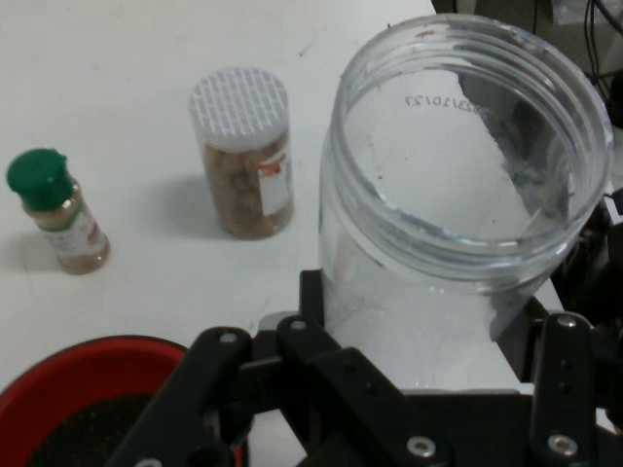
Could you check which is nearer to the camera, the spot at pixel (132, 81) or the spot at pixel (467, 108)? Answer: The spot at pixel (467, 108).
how far between the spot at pixel (132, 81) and the spot at pixel (120, 325)
I need it in centimeters. Answer: 25.9 cm.
What depth would a depth sensor at the camera report for the spot at pixel (20, 55) (centimeters)? Answer: 59.2 cm.
distance camera the spot at pixel (215, 233)
I need it in centimeters. Answer: 46.7 cm.
Give the depth of the spot at pixel (120, 325) relative to the camera. I need it in centimeters. Answer: 42.4 cm.
How far is the spot at pixel (261, 236) from me, looking through this camera (centimeters)? Answer: 46.0 cm.
